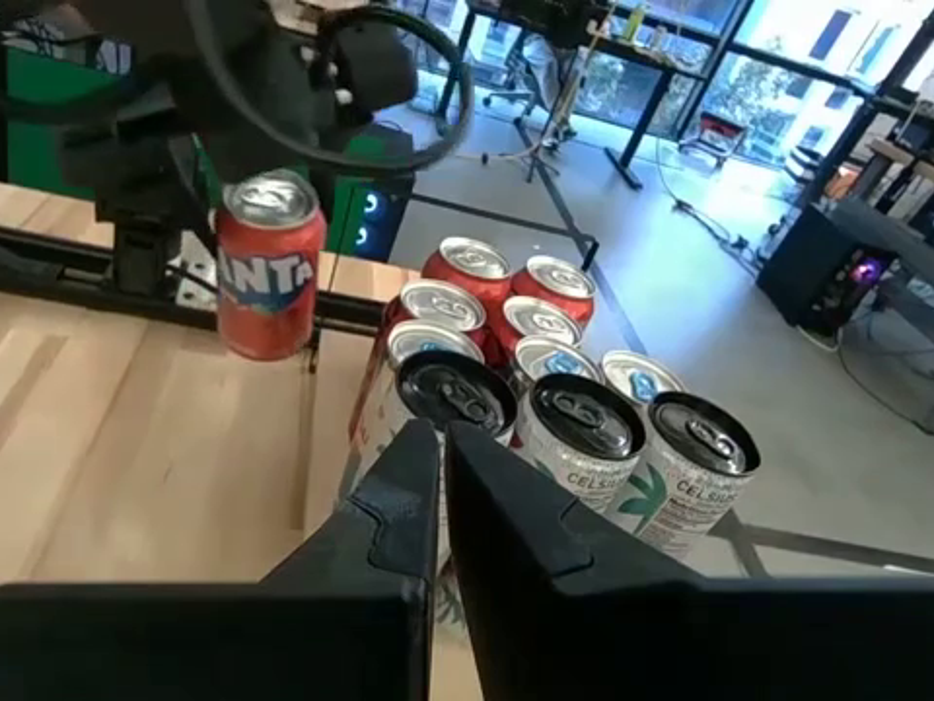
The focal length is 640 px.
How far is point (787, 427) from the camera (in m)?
2.319
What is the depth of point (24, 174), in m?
1.477
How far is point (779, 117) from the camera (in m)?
4.369
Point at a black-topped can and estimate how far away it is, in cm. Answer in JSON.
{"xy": [580, 439], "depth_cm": 26.8}
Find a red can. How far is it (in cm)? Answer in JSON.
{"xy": [273, 224], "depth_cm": 35.4}
